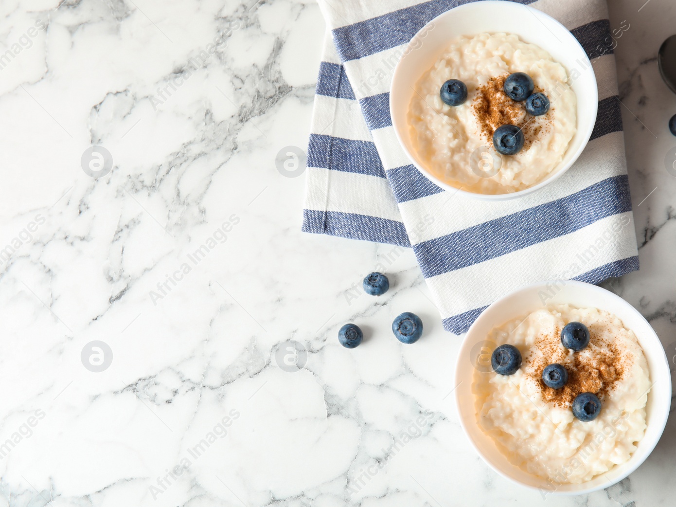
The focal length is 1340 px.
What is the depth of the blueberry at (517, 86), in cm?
89.1
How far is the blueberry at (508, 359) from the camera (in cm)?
88.4
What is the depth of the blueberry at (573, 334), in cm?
87.6
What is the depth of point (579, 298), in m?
0.882
